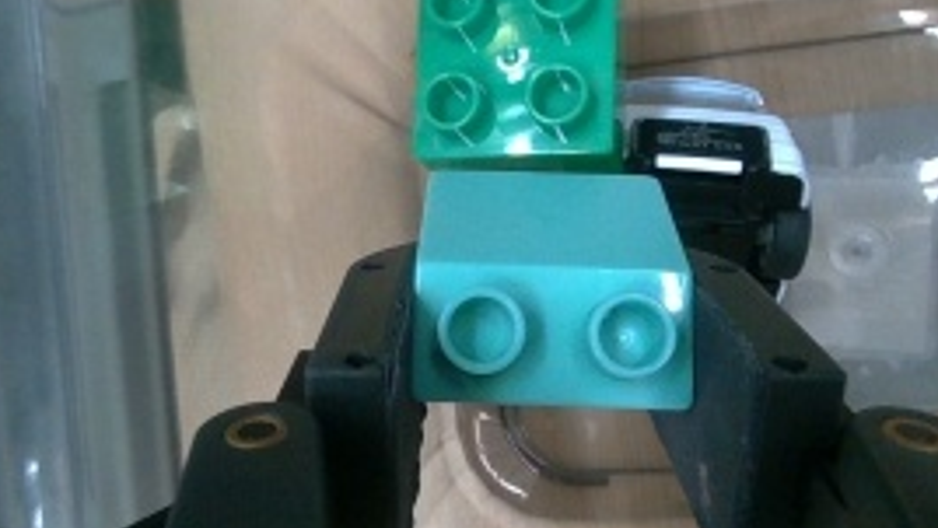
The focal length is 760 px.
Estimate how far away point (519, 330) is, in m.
0.091
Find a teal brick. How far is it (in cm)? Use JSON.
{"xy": [551, 267], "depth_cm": 9.1}
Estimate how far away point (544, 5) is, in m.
0.117
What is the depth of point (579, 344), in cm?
9.3
